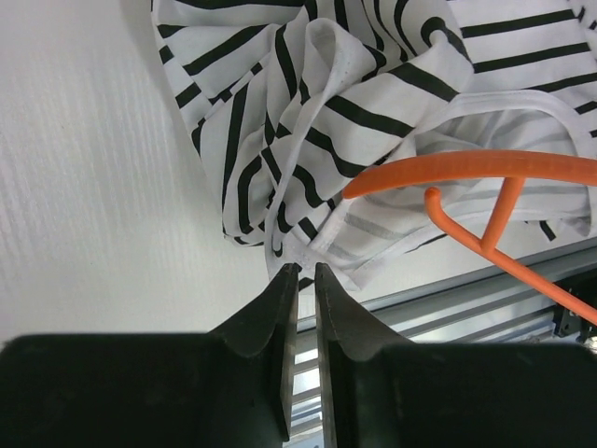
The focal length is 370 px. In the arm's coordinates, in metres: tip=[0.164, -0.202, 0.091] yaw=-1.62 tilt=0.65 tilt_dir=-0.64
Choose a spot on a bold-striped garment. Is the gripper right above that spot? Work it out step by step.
Bold-striped garment: at (299, 93)
Spot straight below the gripper: (281, 243)
Error right in the picture ≈ 0.008 m
Error up in the picture ≈ 0.068 m
Picture right, in the arm's axes = (cos(yaw), sin(yaw)) = (cos(-1.62), sin(-1.62)) = (-0.049, -0.999)
Picture up, in the arm's axes = (-sin(yaw), cos(yaw)) = (0.999, -0.049)
Move = error right × picture right + error up × picture up = 0.008 × (-0.049, -0.999) + 0.068 × (0.999, -0.049) = (0.068, -0.011) m
New position = tip + move = (0.164, -0.202) + (0.068, -0.011) = (0.232, -0.213) m
Distance to move = √(0.068² + (-0.011)²) = 0.069 m
Lined up (within 0.02 m)? 0.069 ≥ 0.02, so no
